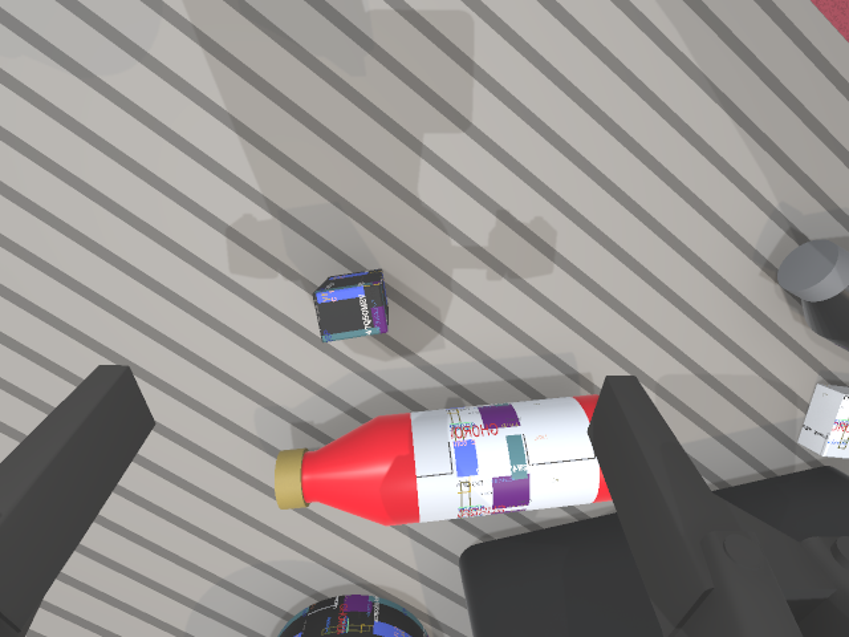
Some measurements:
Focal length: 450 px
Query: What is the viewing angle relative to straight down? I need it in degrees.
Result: 14 degrees
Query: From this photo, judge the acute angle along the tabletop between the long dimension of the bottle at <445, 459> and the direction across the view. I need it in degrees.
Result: 4 degrees
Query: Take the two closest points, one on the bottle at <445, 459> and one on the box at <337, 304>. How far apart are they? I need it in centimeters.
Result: 5.3 cm
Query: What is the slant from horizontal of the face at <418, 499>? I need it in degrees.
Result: 3 degrees
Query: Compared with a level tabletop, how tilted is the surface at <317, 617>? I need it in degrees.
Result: 88 degrees
